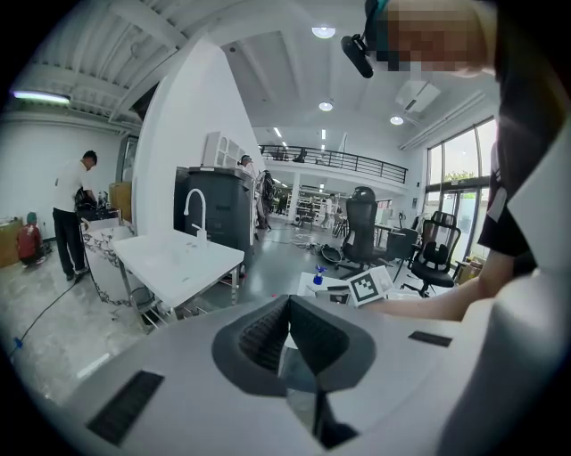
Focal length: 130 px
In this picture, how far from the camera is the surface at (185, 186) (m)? 1.19 m
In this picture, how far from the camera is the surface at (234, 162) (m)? 2.49 m
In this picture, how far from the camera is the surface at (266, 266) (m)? 1.64 m
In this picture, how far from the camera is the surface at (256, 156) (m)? 3.69 m
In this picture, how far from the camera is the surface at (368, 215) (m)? 1.22 m
